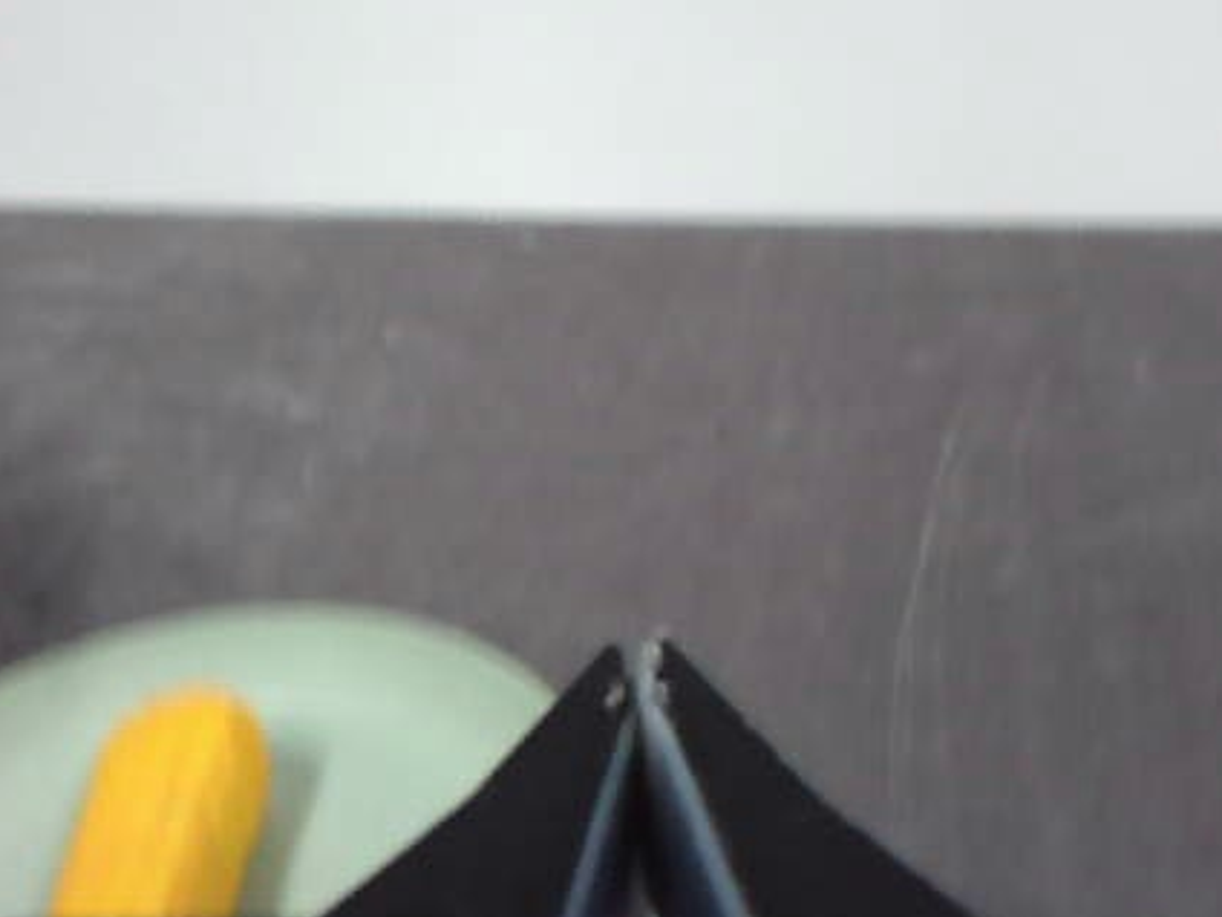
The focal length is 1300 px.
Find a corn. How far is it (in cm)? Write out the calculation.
Pixel: (165, 834)
Edge pixels: (91, 793), (253, 844)
Apparent span = √((253 − 91)² + (844 − 793)²) = 170 px
Real span ≈ 4.0 cm
Depth = focal length × real span ÷ apparent span = 1300 × 4.0 ÷ 170 = 30.6 cm
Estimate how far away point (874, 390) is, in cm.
57.8
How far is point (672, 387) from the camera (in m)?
0.586
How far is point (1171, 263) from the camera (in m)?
0.714
